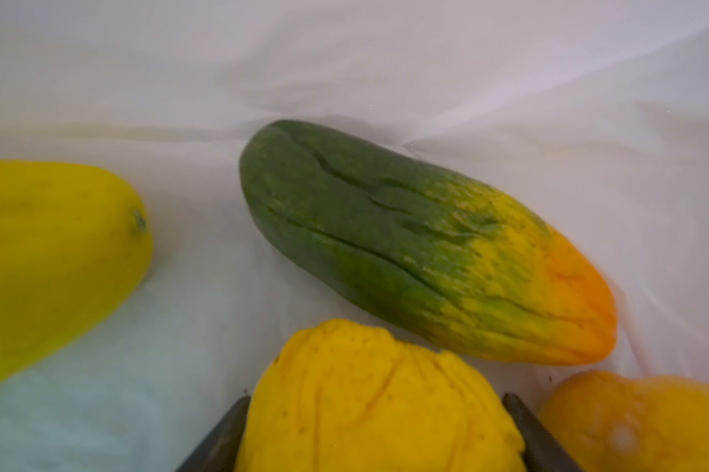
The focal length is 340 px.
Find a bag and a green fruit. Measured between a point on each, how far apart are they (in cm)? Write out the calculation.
Bag: at (415, 31), depth ≈ 17.3 cm
Green fruit: at (386, 236), depth ≈ 9.7 cm
Gap in the image plane ≈ 9.5 cm
Depth gap = 17.3 - 9.7 = 7.6 cm
Straight-line distance = sqrt(gap in the image plane^2 + depth gap^2) = sqrt(9.5^2 + 7.6^2) = 12.2 cm
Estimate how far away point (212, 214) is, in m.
0.124
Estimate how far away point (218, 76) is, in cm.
14.0
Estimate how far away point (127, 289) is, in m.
0.103
